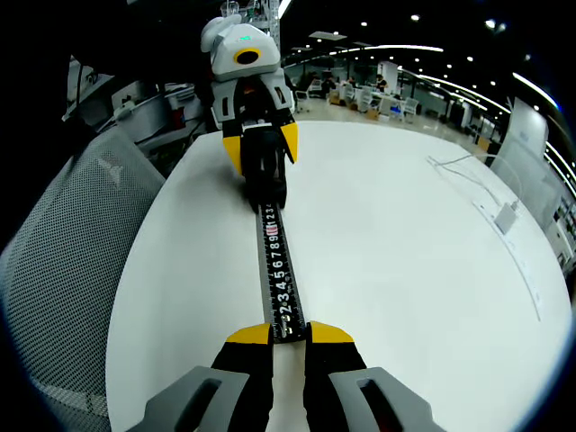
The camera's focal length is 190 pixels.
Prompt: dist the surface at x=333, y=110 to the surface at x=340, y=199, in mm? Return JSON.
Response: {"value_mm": 4101}

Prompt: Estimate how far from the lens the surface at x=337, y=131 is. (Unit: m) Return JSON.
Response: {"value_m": 0.438}

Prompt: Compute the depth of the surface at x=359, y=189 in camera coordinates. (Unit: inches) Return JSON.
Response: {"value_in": 9.7}

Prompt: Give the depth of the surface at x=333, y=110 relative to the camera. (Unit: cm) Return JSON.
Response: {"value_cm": 336.5}

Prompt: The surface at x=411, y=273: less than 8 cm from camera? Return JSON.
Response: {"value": false}

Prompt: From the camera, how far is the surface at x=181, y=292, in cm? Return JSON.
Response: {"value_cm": 14.4}

